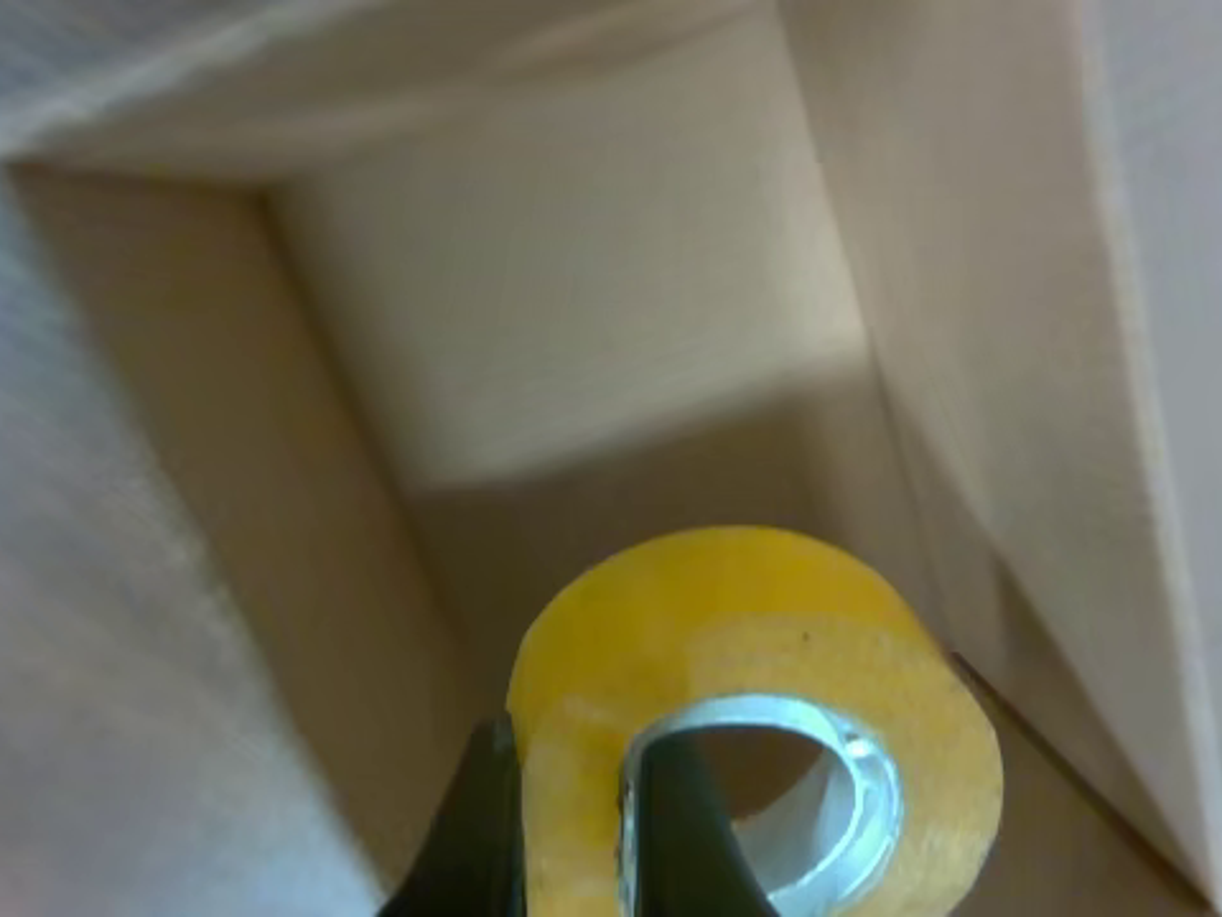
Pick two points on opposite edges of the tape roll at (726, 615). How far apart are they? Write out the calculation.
Real size ≈ 5.1 cm
Edges: (515, 722), (986, 722)
Size in the image = 986 - 515 = 471 px
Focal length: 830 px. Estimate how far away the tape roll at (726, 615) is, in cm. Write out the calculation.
Distance = focal length × real size / size in the image = 830 × 5.1 / 471 = 9.0 cm
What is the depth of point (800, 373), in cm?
21.7
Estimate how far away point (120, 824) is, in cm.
24.7
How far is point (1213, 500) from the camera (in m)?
0.132
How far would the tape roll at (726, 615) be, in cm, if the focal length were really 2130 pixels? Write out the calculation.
Distance = focal length × real size / size in the image = 2130 × 5.1 / 471 = 23.1 cm
